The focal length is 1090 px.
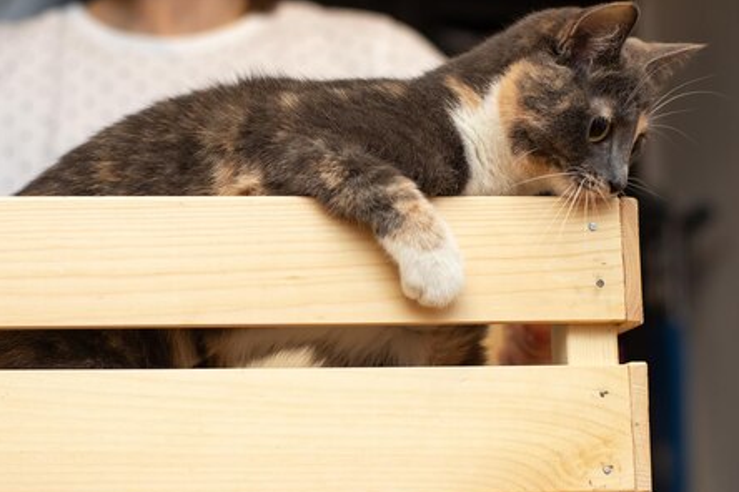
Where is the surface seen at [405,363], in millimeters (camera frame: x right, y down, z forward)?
(35, 113, 1053)

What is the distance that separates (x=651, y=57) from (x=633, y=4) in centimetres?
14

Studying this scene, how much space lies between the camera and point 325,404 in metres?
0.82

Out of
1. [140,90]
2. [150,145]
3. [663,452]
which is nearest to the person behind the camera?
[150,145]

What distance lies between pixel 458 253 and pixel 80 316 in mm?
291

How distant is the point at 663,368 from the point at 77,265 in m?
2.11

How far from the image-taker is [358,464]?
82cm

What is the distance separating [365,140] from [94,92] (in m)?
0.78

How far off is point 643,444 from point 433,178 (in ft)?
0.99

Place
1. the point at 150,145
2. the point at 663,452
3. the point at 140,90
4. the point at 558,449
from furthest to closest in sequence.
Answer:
the point at 663,452
the point at 140,90
the point at 150,145
the point at 558,449

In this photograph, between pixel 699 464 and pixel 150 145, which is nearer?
pixel 150 145

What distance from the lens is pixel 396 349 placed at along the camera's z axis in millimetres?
1049

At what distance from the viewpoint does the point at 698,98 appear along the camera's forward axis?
9.41 feet

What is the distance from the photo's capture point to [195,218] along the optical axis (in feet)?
2.75

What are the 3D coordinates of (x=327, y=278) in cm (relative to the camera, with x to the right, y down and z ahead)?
(-3, 2, 84)

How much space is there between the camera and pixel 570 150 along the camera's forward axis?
1.02m

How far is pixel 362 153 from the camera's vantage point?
95 cm

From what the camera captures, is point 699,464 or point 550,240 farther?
point 699,464

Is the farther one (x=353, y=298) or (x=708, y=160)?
(x=708, y=160)

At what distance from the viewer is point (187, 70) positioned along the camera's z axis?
1.67 meters

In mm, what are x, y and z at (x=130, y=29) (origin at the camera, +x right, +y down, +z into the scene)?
(-377, -343, 1744)

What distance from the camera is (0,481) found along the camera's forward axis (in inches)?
31.5

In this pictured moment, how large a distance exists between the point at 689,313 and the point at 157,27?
1.90 meters
